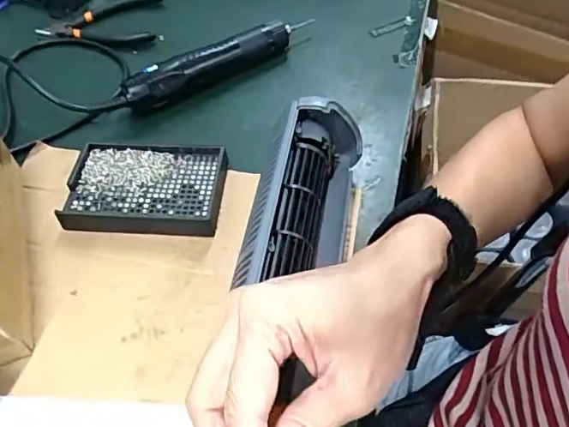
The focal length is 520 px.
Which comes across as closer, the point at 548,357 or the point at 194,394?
the point at 194,394

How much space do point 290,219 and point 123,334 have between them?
0.154 metres

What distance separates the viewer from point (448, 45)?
1025 mm

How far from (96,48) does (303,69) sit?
9.80 inches

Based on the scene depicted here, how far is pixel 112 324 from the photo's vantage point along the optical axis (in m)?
0.399

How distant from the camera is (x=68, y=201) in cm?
45.4

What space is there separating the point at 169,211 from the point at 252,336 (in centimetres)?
25.8

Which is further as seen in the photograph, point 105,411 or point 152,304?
point 152,304

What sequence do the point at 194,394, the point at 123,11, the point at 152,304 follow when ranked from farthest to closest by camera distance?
1. the point at 123,11
2. the point at 152,304
3. the point at 194,394

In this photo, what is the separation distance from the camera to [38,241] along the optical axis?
0.448 meters

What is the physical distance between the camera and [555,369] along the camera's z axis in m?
0.247

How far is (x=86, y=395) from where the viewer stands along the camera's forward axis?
36.4cm

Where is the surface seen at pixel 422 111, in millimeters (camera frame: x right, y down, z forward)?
(230, -171, 862)

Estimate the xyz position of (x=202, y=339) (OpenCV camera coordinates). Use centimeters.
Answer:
(-6.2, 9.6, 39.0)

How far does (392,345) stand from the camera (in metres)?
0.221

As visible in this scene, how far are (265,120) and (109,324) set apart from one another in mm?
254

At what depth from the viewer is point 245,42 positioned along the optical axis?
1.860 feet

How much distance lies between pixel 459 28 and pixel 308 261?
82.7cm

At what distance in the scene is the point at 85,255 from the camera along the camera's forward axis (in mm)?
439

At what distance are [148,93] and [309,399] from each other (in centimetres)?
39.4

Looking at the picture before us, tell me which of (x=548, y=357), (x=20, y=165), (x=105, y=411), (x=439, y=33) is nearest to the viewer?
(x=548, y=357)

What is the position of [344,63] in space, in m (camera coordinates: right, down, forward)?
(0.066, -0.167, 0.575)

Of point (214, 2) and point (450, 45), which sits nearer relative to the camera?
point (214, 2)
